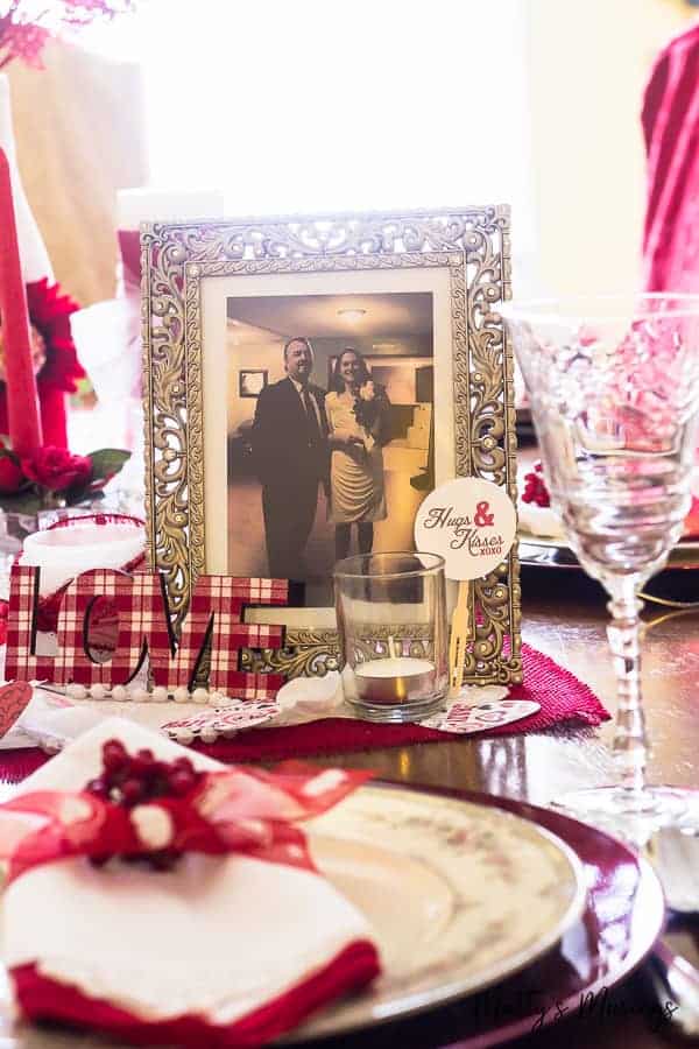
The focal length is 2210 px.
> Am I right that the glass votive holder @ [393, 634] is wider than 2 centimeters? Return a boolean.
True
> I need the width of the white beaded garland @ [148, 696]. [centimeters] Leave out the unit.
0.8
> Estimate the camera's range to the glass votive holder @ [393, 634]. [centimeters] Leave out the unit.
98.2
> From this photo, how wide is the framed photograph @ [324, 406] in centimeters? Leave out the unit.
17.3
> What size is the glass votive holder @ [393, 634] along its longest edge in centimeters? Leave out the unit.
7.4
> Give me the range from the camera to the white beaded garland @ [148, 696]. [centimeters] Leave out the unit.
102.9
